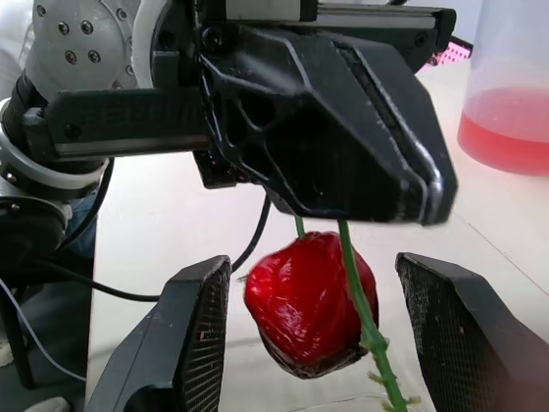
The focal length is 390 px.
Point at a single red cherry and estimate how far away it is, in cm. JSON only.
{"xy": [309, 303], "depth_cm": 7.9}
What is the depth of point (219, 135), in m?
0.092
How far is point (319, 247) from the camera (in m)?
0.085
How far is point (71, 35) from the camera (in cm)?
15.9
